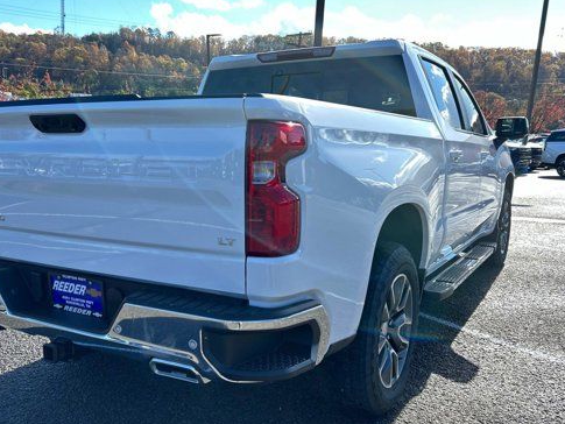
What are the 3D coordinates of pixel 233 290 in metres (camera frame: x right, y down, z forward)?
(-0.19, 0.31, 2.13)

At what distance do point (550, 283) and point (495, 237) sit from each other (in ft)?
2.41

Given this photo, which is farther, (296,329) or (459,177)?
(459,177)

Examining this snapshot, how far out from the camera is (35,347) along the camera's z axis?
3851mm

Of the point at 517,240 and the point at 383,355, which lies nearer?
the point at 383,355

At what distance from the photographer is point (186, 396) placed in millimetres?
3201

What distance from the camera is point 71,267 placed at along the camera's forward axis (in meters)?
2.56

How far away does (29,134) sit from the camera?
8.56 ft

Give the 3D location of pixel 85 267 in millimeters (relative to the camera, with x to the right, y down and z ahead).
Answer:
(-919, 258, 2519)

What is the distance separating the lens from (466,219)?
15.4ft

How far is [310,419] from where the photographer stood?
297 centimetres

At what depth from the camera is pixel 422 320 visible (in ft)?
15.5

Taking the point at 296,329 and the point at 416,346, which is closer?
the point at 296,329

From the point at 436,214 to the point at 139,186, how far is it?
2.10 meters

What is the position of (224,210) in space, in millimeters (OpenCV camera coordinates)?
(-226, -6, 2123)

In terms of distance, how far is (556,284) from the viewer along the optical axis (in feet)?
19.6

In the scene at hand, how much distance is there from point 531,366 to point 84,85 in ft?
173

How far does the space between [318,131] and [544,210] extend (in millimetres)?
11142

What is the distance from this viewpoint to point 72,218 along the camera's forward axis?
99.0 inches

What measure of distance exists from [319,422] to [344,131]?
1579 millimetres

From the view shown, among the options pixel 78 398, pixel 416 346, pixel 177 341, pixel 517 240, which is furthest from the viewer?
pixel 517 240

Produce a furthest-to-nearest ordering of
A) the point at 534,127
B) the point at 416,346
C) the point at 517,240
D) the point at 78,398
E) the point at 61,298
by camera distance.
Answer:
the point at 534,127
the point at 517,240
the point at 416,346
the point at 78,398
the point at 61,298

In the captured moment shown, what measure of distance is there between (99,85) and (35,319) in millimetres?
50302
